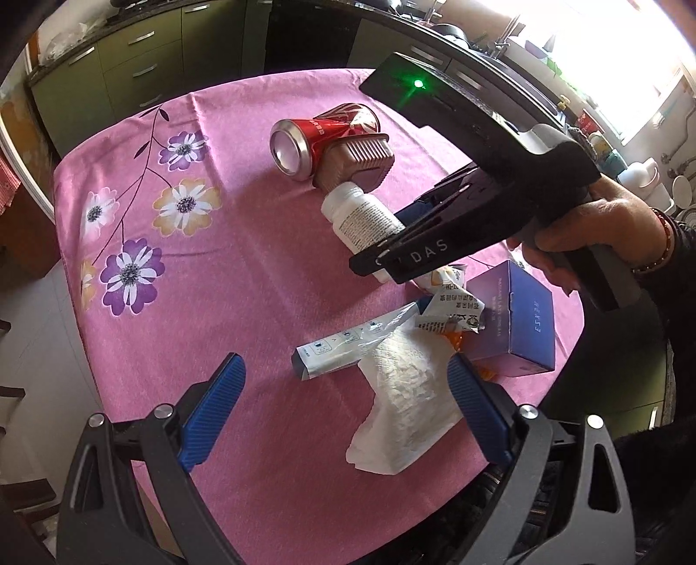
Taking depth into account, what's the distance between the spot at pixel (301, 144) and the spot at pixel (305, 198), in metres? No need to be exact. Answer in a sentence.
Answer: Between the spot at pixel (301, 144) and the spot at pixel (305, 198), the distance is 0.06 m.
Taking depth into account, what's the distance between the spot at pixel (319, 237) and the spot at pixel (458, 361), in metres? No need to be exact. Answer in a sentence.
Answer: Between the spot at pixel (319, 237) and the spot at pixel (458, 361), the distance is 0.17 m.
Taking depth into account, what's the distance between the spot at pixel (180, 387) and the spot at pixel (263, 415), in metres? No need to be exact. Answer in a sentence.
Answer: Between the spot at pixel (180, 387) and the spot at pixel (263, 415), the distance is 0.07 m.
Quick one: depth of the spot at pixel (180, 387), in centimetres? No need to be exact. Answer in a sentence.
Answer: The distance between the lens and the spot at pixel (180, 387) is 16 cm.
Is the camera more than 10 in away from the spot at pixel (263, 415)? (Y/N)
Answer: N
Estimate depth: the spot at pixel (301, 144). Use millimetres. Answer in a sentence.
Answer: Measured from the camera, the spot at pixel (301, 144) is 204 mm away.
